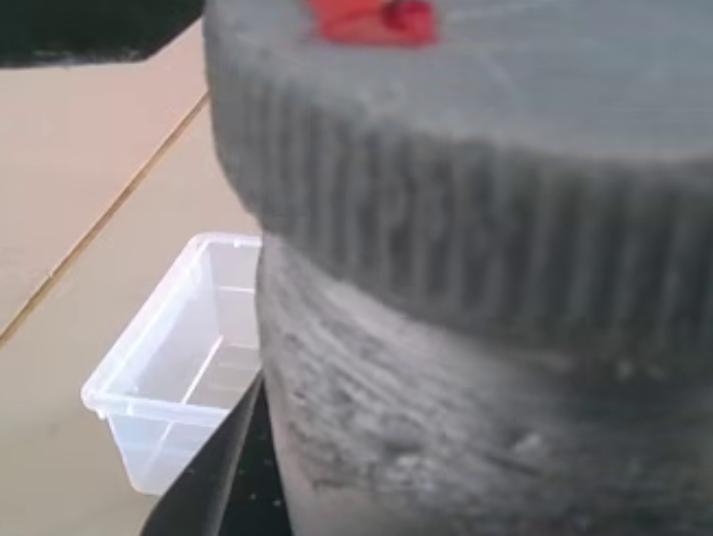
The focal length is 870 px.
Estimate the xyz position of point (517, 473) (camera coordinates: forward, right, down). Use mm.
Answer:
(56, 11, 14)

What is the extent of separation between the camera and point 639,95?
50 mm

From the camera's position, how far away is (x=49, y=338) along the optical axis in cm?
36.6

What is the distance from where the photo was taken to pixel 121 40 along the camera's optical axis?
0.07 meters

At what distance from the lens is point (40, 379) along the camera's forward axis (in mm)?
345

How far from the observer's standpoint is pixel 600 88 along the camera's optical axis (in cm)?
5.0

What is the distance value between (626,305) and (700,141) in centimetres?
1.0

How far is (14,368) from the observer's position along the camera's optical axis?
1.151 feet

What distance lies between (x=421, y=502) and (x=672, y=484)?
0.66 inches

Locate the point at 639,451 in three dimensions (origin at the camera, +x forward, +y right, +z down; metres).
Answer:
(0.054, 0.018, 0.012)

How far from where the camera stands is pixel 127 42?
0.246 feet

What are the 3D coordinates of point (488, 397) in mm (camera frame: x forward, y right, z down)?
(55, 9, 8)

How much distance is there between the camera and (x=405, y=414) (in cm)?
5.8

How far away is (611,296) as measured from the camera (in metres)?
0.05

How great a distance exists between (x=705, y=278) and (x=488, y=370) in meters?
0.01
